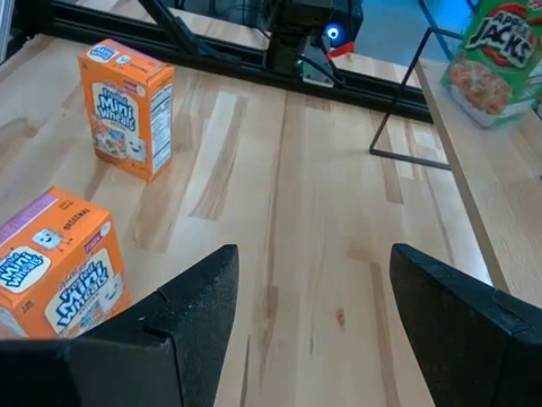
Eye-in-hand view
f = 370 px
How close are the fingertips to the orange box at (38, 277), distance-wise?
163 mm
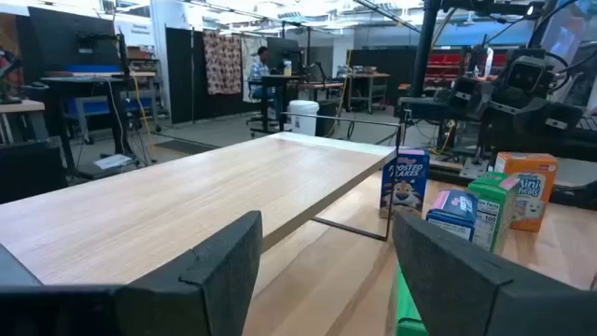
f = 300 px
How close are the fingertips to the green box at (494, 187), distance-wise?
322 mm
